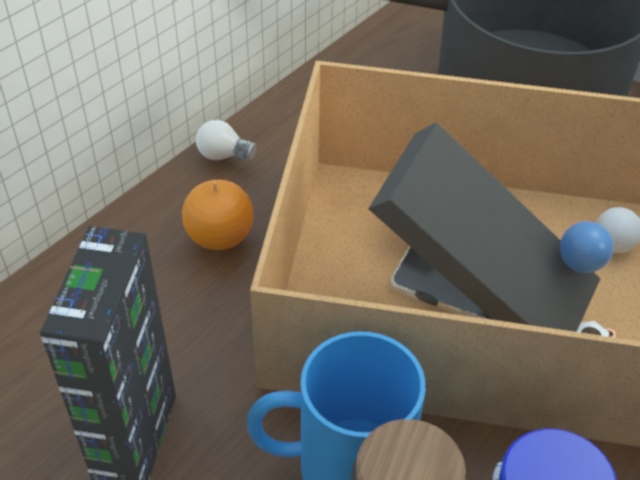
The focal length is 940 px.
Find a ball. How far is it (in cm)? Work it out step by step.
Location: (586, 247)
Opposite edges: (560, 247), (612, 247)
Size in the image = 612 - 560 = 52 px
True size ≈ 3.8 cm
Distance = focal length × true size / size in the image = 940 × 3.8 / 52 = 68.7 cm
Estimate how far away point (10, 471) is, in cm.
67.7
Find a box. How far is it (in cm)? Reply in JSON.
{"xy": [112, 354], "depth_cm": 54.8}
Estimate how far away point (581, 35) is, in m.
1.018
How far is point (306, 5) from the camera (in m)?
1.055
